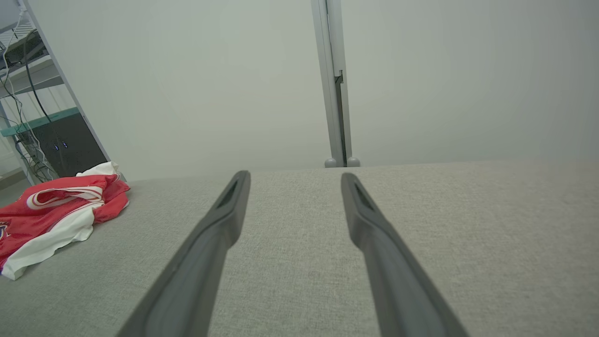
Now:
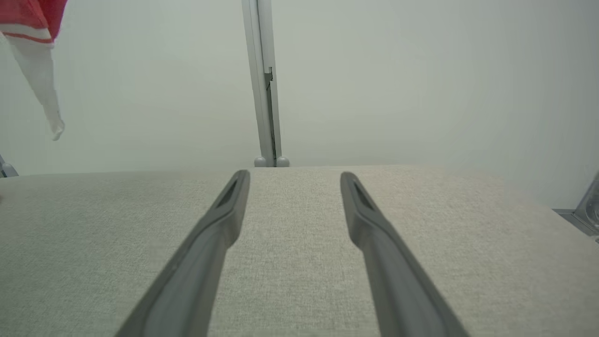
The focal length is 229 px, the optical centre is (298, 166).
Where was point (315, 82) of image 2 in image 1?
[387, 79]
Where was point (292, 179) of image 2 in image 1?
[377, 178]
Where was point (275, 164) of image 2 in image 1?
[345, 164]
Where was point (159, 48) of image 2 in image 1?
[239, 64]
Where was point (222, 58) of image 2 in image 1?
[295, 67]
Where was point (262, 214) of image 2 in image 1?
hidden
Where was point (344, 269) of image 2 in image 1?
[458, 266]
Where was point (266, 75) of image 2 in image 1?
[336, 78]
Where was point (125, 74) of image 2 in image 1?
[210, 90]
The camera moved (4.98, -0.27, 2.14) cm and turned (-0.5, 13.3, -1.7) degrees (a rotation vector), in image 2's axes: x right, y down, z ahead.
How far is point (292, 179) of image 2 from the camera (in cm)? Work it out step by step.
In image 1: (377, 178)
Lens distortion: small
Corrected for the turn = (377, 178) rotated by (0.5, -13.3, 1.7) degrees = (321, 177)
Shift in x = 321 − 292 = 29 px
Pixels from centre = 321 − 298 = 23 px
Depth = (focal length × move right − pixels from centre × move ahead) ÷ shift = (229 × 4.98 − 23 × 2.14) ÷ 29 = (1140.42 − 49.22) ÷ 29 = 1091.2 ÷ 29 = 37.6 cm
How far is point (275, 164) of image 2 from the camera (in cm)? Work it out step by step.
In image 1: (345, 164)
Lens distortion: small
Corrected for the turn = (345, 164) rotated by (0.5, -13.3, 1.7) degrees = (291, 163)
Shift in x = 291 − 275 = 16 px
Pixels from centre = 291 − 298 = -7 px
Depth = (focal length × move right − pixels from centre × move ahead) ÷ shift = (229 × 4.98 − (-7) × 2.14) ÷ 16 = (1140.42 − (-14.98)) ÷ 16 = 1155.4 ÷ 16 = 72.2 cm
